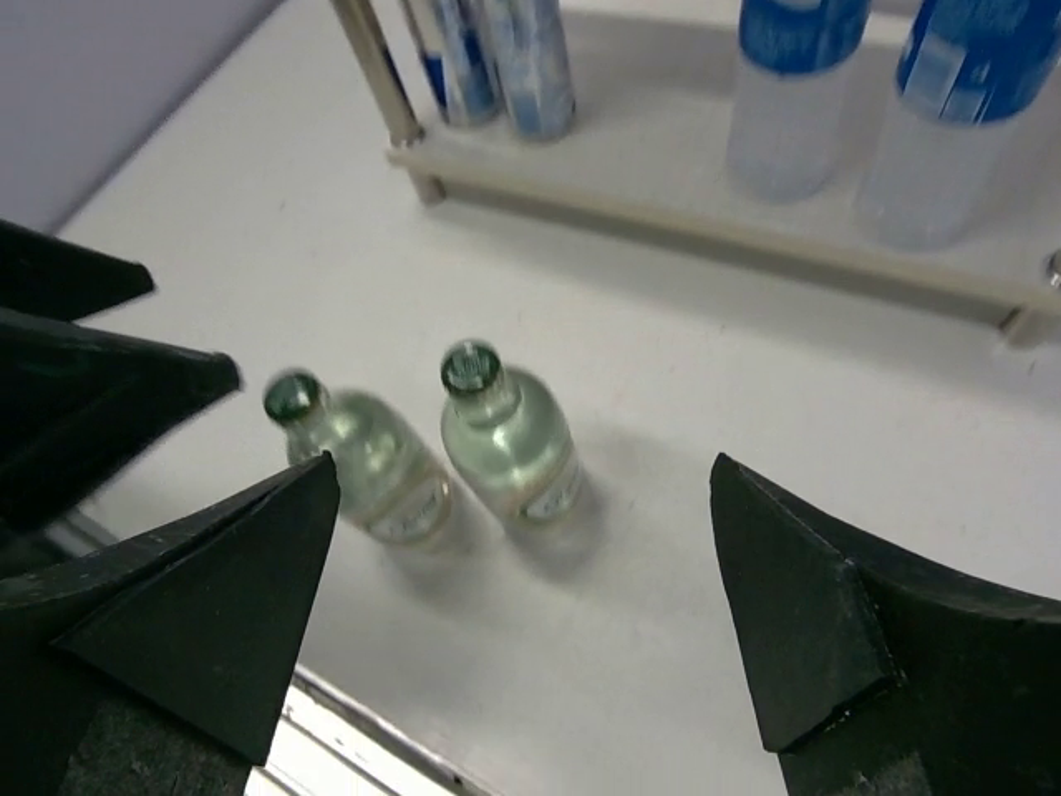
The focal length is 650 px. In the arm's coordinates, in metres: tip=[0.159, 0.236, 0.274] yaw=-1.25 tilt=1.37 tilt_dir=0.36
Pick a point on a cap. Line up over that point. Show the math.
Cap: at (469, 364)
Where the gripper would land: (630, 638)
Offset right in the picture ≈ -0.049 m
Offset up in the picture ≈ 0.092 m
Picture right, in the arm's axes = (cos(yaw), sin(yaw)) = (cos(-1.25), sin(-1.25)) = (0.315, -0.949)
Picture up, in the arm's axes = (-sin(yaw), cos(yaw)) = (0.949, 0.315)
Move = offset right * picture right + offset up * picture up = -0.049 * (0.315, -0.949) + 0.092 * (0.949, 0.315) = (0.072, 0.075) m
Target = tip + move = (0.159, 0.236) + (0.072, 0.075) = (0.231, 0.311) m
Distance to move = sqrt(0.072^2 + 0.075^2) = 0.104 m
Already lined up (within 0.02 m)? 0.104 >= 0.02, so no
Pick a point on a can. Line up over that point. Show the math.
Can: at (528, 40)
Where the gripper would land: (630, 638)
Offset right in the picture ≈ -0.032 m
Offset up in the picture ≈ 0.344 m
Picture right, in the arm's axes = (cos(yaw), sin(yaw)) = (cos(-1.25), sin(-1.25)) = (0.315, -0.949)
Picture up, in the arm's axes = (-sin(yaw), cos(yaw)) = (0.949, 0.315)
Move = offset right * picture right + offset up * picture up = -0.032 * (0.315, -0.949) + 0.344 * (0.949, 0.315) = (0.316, 0.139) m
Target = tip + move = (0.159, 0.236) + (0.316, 0.139) = (0.475, 0.375) m
Distance to move = sqrt(0.316^2 + 0.139^2) = 0.345 m
Already lined up (within 0.02 m)? 0.345 >= 0.02, so no
